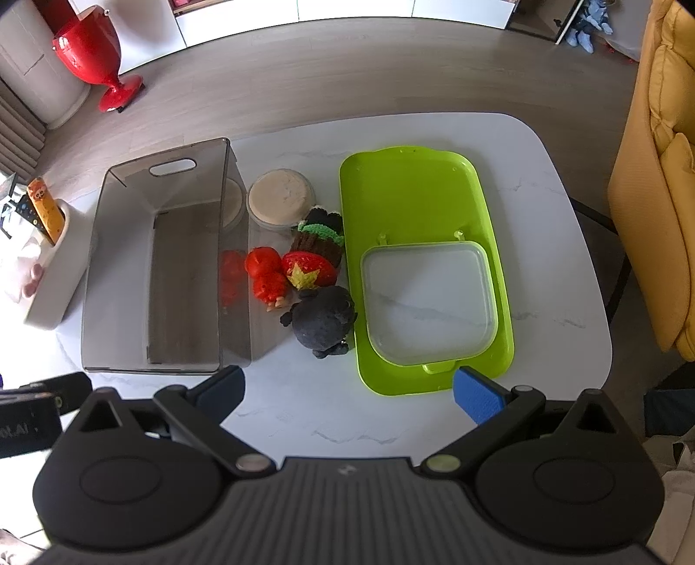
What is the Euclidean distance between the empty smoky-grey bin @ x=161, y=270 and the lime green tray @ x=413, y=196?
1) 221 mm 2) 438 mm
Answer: 2
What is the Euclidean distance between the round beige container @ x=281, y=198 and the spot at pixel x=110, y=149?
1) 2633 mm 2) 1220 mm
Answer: 2
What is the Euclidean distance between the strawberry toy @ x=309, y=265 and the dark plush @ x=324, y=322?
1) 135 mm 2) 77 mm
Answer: 2
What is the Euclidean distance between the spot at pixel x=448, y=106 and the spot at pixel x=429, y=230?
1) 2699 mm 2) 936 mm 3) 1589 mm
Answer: 2
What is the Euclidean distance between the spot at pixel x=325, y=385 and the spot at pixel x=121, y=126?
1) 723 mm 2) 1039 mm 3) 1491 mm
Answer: 3
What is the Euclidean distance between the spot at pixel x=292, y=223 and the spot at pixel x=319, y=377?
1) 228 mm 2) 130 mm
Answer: 1
